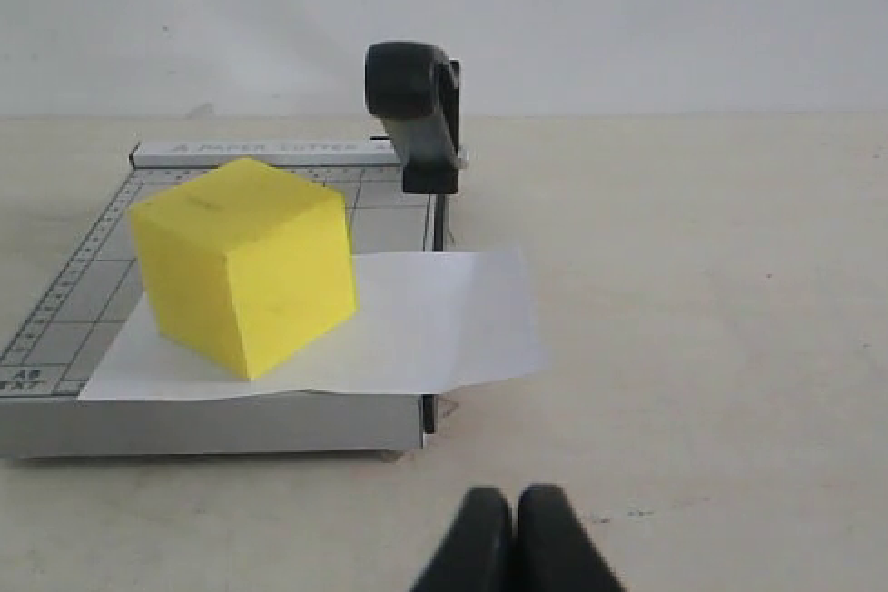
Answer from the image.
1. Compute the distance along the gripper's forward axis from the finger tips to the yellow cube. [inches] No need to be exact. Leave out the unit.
9
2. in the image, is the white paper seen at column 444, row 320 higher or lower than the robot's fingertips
higher
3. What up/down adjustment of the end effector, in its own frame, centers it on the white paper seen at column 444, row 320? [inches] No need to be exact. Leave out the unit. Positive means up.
-3
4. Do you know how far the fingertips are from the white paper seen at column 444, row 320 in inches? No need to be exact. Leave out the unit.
11
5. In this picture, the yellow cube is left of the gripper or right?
left
